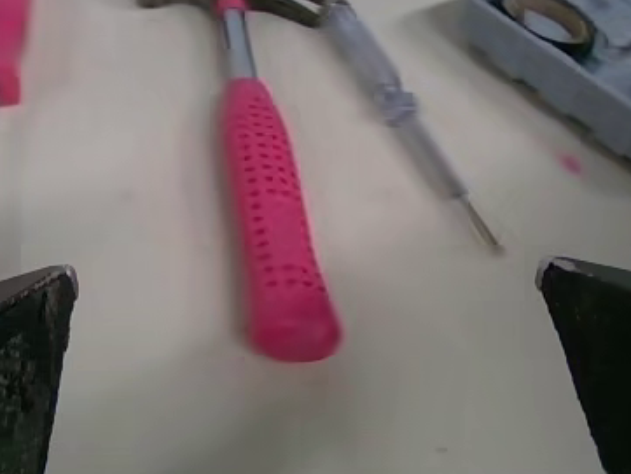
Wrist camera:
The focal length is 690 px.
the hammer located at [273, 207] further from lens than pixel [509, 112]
No
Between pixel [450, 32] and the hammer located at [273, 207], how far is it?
5.6 inches
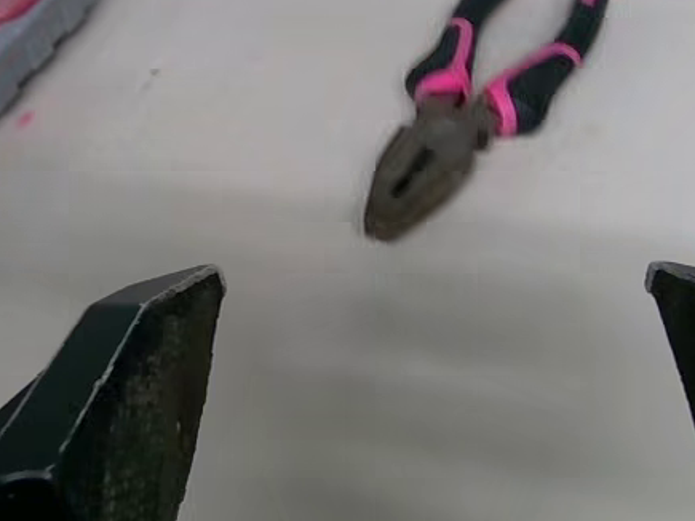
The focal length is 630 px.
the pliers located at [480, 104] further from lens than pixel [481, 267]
Yes
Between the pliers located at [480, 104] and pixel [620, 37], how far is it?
2.7 inches
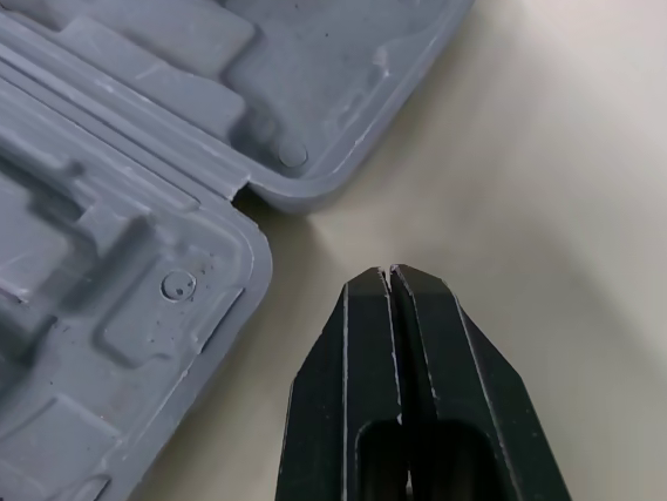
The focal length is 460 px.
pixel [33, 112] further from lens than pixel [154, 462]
Yes
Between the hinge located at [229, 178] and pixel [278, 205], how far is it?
0.5 inches
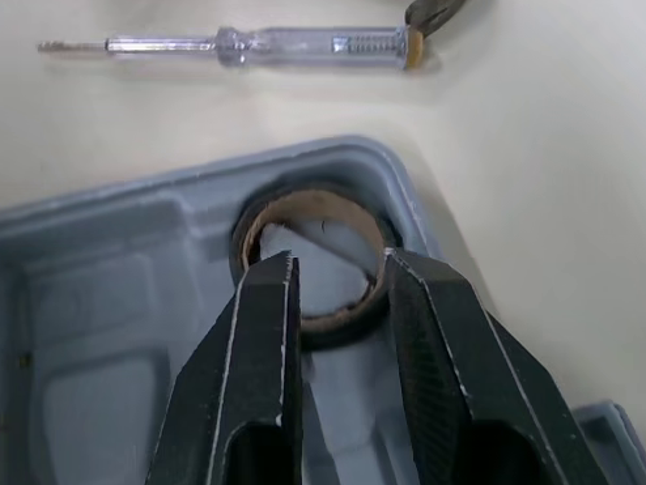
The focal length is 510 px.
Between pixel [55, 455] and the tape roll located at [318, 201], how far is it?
3.3 inches
